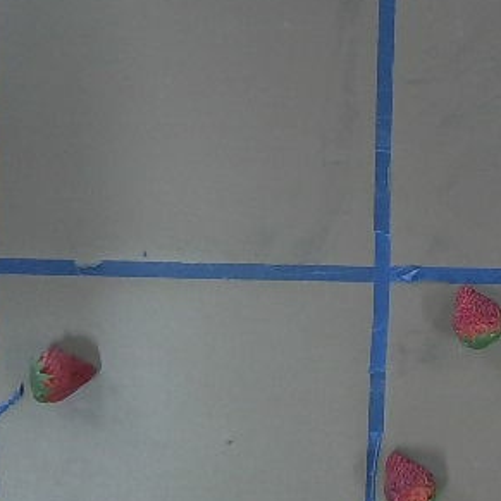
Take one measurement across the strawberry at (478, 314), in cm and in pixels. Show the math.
Actual span ~ 3.5 cm
Edge pixels: (478, 291), (478, 348)
Apparent span = 348 - 291 = 57 px
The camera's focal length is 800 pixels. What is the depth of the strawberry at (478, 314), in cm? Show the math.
Depth = focal length * actual span / apparent span = 800 * 3.5 / 57 = 49.1 cm
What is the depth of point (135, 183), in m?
0.490
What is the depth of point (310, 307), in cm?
50.1
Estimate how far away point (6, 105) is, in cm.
48.4
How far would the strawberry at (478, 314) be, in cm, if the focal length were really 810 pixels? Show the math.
Depth = focal length * actual span / apparent span = 810 * 3.5 / 57 = 49.7 cm
